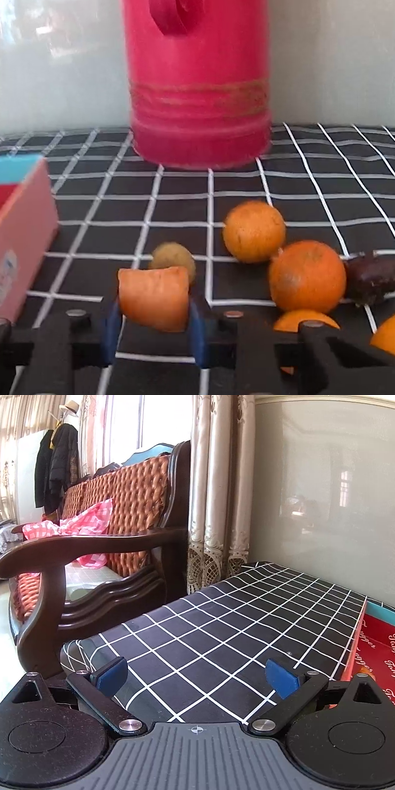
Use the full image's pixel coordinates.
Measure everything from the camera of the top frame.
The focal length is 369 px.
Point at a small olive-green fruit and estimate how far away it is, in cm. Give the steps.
Position in the image: (173, 256)
Endpoints: (153, 251), (195, 268)
Apparent size = sqrt((195 - 153)**2 + (268 - 251)**2) = 45 px
Physical size ~ 2.5 cm
Depth = focal length * physical size / apparent size = 369 * 2.5 / 45 = 20.5 cm
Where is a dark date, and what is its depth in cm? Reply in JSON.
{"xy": [373, 276], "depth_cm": 16.4}
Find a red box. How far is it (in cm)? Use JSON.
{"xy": [25, 216], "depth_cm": 20.6}
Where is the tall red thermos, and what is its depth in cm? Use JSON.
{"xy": [197, 24], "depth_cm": 26.5}
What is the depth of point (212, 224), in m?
0.253
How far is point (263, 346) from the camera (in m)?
0.079
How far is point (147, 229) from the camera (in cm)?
25.6
